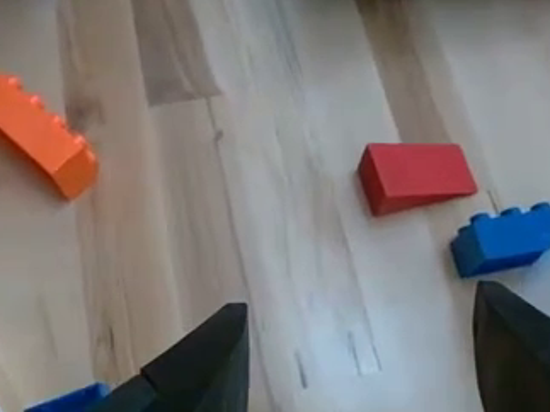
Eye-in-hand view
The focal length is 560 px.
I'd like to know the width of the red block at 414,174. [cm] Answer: I'd estimate 3.2 centimetres.
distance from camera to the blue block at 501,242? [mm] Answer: That's 253 millimetres.
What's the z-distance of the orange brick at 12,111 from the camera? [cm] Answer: Maybe 26.1 centimetres.
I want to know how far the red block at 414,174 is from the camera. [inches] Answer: Its depth is about 11.0 inches.
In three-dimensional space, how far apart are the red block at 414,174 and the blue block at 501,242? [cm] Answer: ~5.4 centimetres
